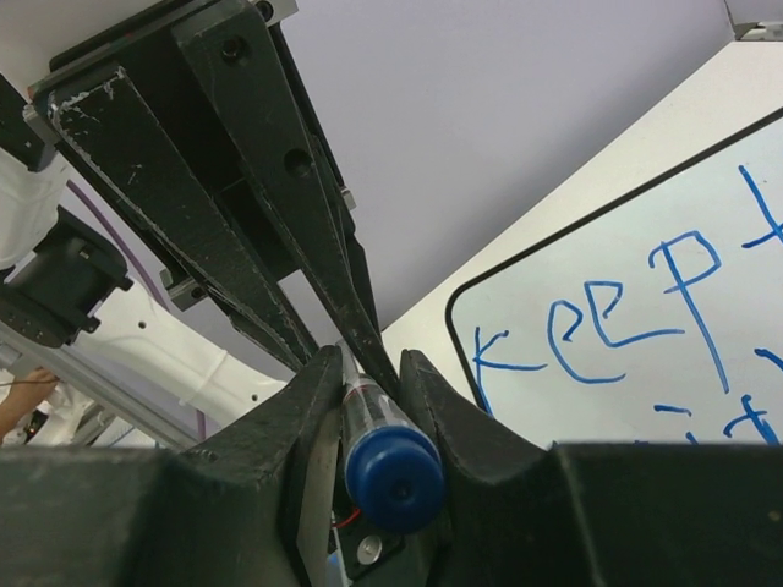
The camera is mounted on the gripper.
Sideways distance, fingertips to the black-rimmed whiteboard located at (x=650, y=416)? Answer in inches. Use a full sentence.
The lateral shift required before the jaws line up with the black-rimmed whiteboard located at (x=650, y=416) is 7 in right.
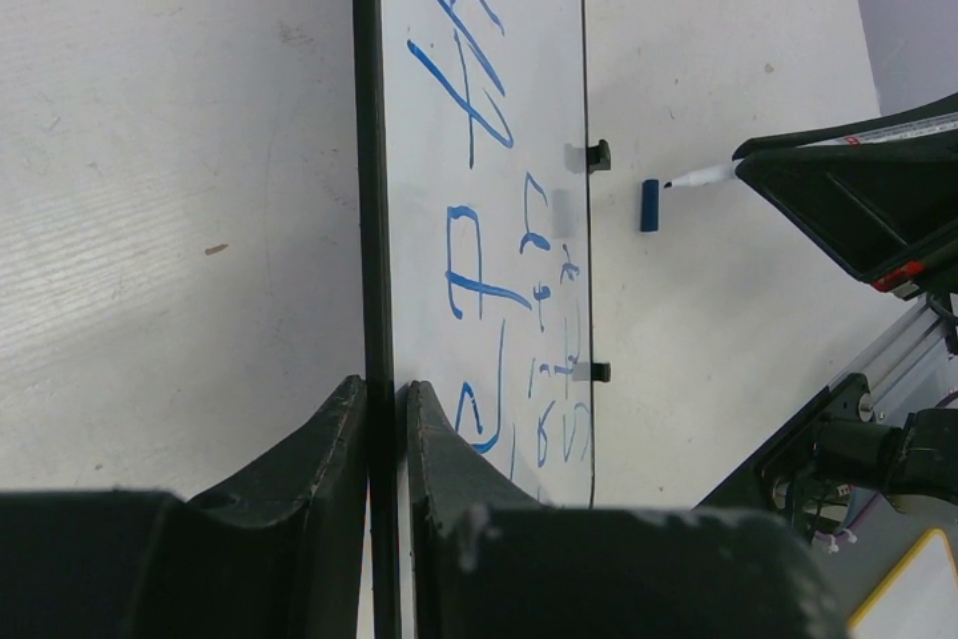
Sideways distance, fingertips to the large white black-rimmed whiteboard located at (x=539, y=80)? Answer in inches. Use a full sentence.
The lateral shift required before the jaws line up with the large white black-rimmed whiteboard located at (x=539, y=80) is 3 in right.
